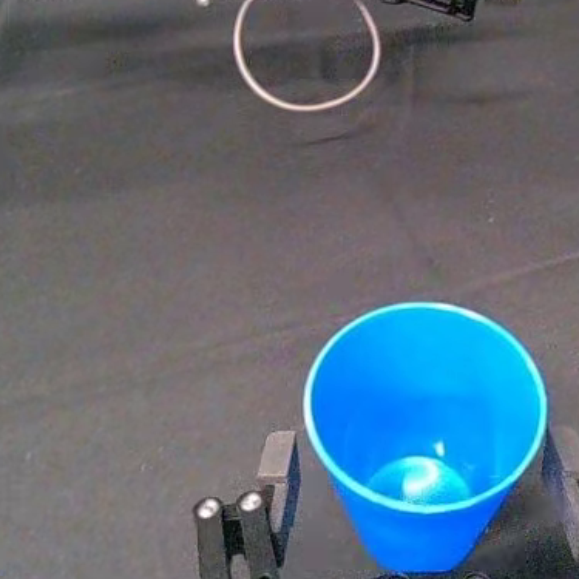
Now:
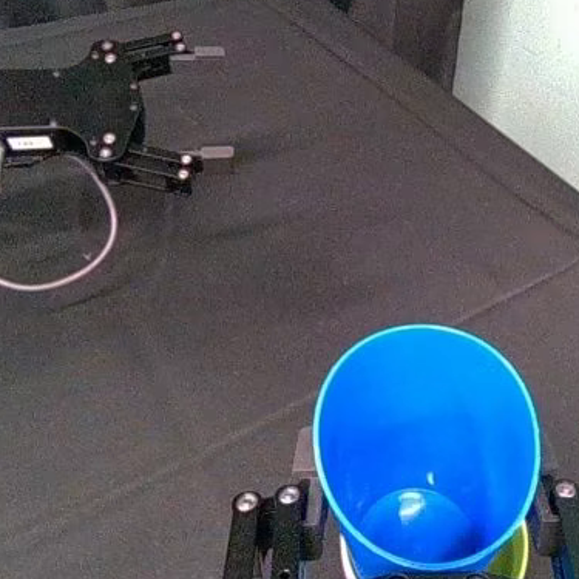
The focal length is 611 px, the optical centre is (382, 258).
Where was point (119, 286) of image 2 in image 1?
[363, 133]
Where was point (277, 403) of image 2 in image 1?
[537, 256]
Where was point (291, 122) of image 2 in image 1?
[531, 9]
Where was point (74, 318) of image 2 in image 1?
[320, 155]
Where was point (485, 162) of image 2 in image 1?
out of view
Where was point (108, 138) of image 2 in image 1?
out of view
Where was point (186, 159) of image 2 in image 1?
out of view
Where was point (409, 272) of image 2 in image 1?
out of view
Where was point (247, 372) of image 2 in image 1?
[502, 224]
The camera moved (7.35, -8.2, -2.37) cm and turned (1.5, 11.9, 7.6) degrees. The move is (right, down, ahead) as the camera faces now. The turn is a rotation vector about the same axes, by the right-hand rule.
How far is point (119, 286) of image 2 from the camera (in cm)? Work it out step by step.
Match in image 1: (363, 133)
Lens distortion: small
With the camera's turn undone = (363, 133) rotated by (-1.5, -11.9, -7.6) degrees = (218, 158)
Parallax in y = 158 - 286 = -128 px
Pixels from centre = 158 - 258 = -100 px
Depth = (focal length * move down - pixels from centre * move ahead) / parallax = (611 * (-8.2) - (-100) * (-2.37)) / (-128) = (-5010.2 - 237) / (-128) = -5247.2 / (-128) = 41.0 cm
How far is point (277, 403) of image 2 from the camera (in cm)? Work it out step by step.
Match in image 1: (537, 256)
Lens distortion: small
With the camera's turn undone = (537, 256) rotated by (-1.5, -11.9, -7.6) degrees = (407, 260)
Parallax in y = 260 - 403 = -143 px
Pixels from centre = 260 - 258 = 2 px
Depth = (focal length * move down - pixels from centre * move ahead) / parallax = (611 * (-8.2) - 2 * (-2.37)) / (-143) = (-5010.2 - (-4.74)) / (-143) = -5005.46 / (-143) = 35.0 cm
